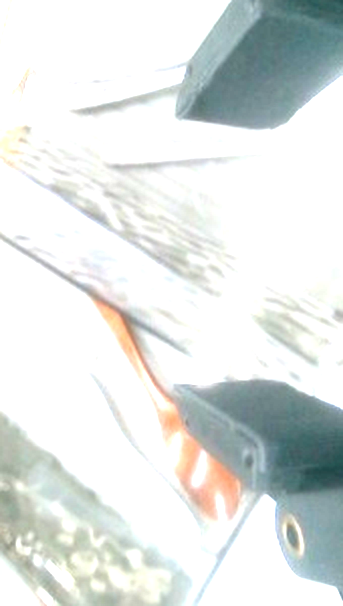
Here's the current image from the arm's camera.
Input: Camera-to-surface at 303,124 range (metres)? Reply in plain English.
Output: 0.212 meters, roughly.
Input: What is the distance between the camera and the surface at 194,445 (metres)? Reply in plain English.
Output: I'd estimate 0.247 meters.
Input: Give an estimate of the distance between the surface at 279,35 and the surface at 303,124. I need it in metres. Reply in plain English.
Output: roughly 0.155 meters
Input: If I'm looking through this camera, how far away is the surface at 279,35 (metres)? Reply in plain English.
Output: The camera is 0.071 meters from the surface at 279,35.
